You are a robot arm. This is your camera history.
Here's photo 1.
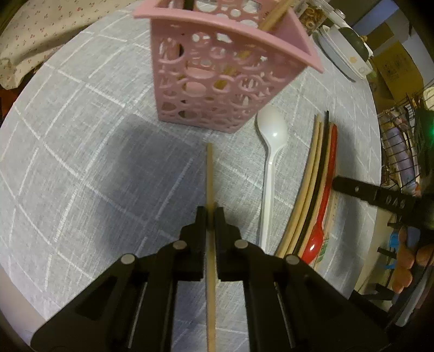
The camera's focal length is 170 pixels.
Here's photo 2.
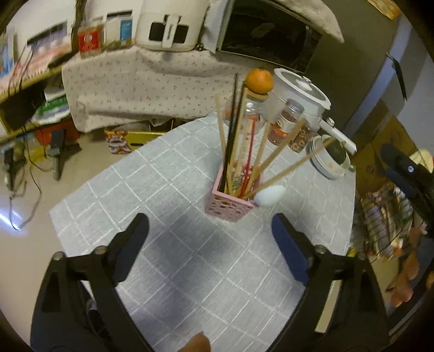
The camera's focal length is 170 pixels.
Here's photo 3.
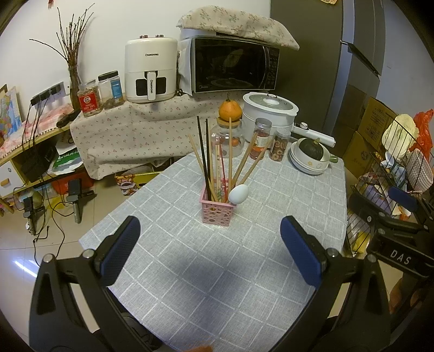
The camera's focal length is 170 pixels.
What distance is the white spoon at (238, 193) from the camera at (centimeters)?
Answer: I'd say 30.0 centimetres.
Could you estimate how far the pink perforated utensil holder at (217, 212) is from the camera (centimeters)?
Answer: The pink perforated utensil holder at (217, 212) sits about 36.7 centimetres away.
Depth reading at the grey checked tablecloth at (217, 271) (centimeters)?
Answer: Somewhere near 31.5 centimetres.
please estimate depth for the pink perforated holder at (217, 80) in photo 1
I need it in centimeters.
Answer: 7.8 centimetres from the camera.
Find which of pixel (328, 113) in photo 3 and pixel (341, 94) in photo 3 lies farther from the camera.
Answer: That's pixel (328, 113) in photo 3.
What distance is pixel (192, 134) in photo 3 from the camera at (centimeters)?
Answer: Somewhere near 79.4 centimetres.
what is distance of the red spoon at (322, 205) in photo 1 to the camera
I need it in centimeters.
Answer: Its depth is about 15.3 centimetres.
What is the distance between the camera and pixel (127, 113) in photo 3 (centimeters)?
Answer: It's 61.2 centimetres away.
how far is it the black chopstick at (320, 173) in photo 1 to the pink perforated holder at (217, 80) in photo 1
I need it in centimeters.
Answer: About 15.3 centimetres.
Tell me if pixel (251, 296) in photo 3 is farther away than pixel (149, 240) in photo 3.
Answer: nope
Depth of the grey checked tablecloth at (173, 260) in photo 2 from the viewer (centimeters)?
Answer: The grey checked tablecloth at (173, 260) in photo 2 sits about 25.8 centimetres away.
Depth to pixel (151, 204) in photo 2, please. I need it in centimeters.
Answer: It's 30.9 centimetres away.
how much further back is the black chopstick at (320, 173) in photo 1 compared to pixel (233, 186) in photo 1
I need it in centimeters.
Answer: Looks like 2.3 centimetres.
